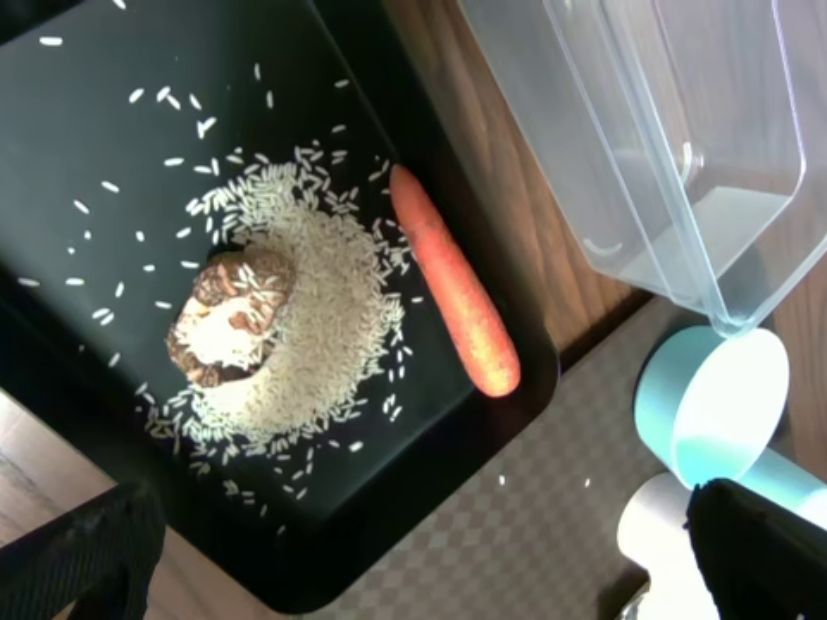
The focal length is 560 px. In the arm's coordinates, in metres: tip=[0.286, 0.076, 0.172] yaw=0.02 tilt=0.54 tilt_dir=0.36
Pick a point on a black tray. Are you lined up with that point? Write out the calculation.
Black tray: pixel (2, 147)
Going straight down, the gripper lands at: (237, 296)
Offset right in the picture: about -0.072 m
Offset up in the picture: about 0.057 m
Picture right, in the arm's axes = (cos(yaw), sin(yaw)) = (cos(0.02), sin(0.02)) = (1.000, 0.020)
Picture up, in the arm's axes = (-sin(yaw), cos(yaw)) = (-0.020, 1.000)
Move = offset right * picture right + offset up * picture up = -0.072 * (1.000, 0.020) + 0.057 * (-0.020, 1.000) = (-0.073, 0.056) m
Goal = tip + move = (0.286, 0.076) + (-0.073, 0.056) = (0.213, 0.132) m
Distance to move = sqrt((-0.073)^2 + 0.056^2) = 0.092 m
Lined up (within 0.02 m)? 0.092 >= 0.02, so no
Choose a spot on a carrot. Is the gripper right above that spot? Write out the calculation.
Carrot: pixel (472, 321)
Going straight down, the gripper lands at: (237, 296)
Offset right in the picture: about 0.114 m
Offset up in the picture: about -0.026 m
Picture right, in the arm's axes = (cos(yaw), sin(yaw)) = (cos(0.02), sin(0.02)) = (1.000, 0.020)
Picture up, in the arm's axes = (-sin(yaw), cos(yaw)) = (-0.020, 1.000)
Move = offset right * picture right + offset up * picture up = 0.114 * (1.000, 0.020) + (-0.026) * (-0.020, 1.000) = (0.115, -0.024) m
Goal = tip + move = (0.286, 0.076) + (0.115, -0.024) = (0.401, 0.052) m
Distance to move = sqrt(0.115^2 + (-0.024)^2) = 0.117 m
Lined up (within 0.02 m)? 0.117 >= 0.02, so no
